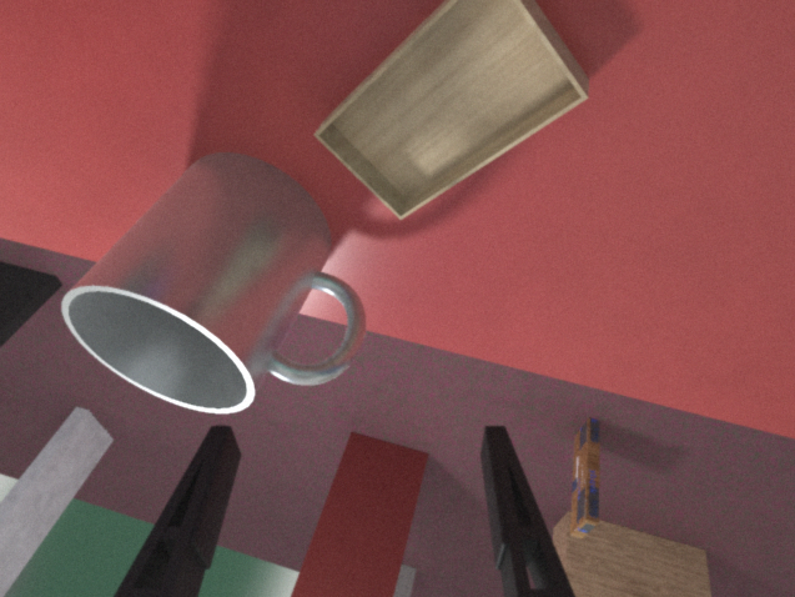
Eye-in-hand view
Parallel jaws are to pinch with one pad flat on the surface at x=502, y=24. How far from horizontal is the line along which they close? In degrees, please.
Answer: 90°
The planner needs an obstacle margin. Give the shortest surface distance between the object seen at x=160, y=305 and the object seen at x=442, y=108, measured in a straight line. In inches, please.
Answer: 1.6 in
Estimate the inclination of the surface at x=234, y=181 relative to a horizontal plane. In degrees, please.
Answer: 90°
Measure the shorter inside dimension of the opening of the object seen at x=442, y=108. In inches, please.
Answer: 2.0 in
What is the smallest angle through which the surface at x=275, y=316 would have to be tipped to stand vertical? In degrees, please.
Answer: 0°
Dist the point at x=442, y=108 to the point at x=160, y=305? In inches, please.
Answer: 5.3 in
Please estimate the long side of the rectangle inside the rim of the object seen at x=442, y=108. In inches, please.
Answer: 3.6 in
